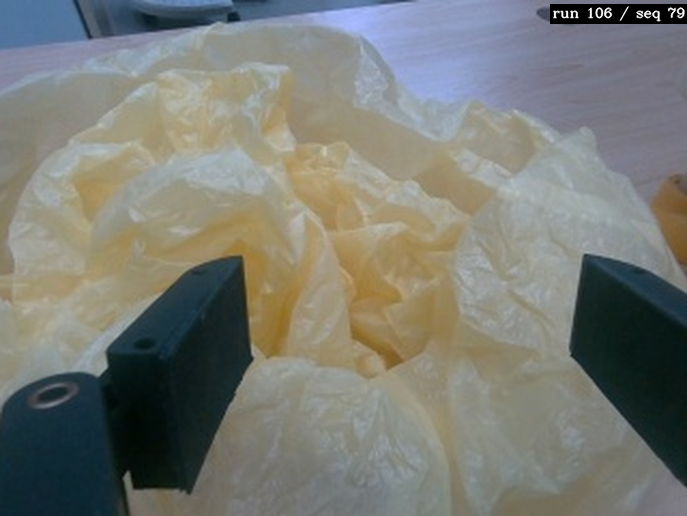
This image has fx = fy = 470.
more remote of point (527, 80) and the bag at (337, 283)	point (527, 80)
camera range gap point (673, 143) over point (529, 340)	7.3 inches
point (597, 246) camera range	5.4 inches
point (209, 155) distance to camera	5.7 inches
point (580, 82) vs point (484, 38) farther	point (484, 38)
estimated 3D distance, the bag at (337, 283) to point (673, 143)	11.5 inches
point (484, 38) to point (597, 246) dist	14.3 inches
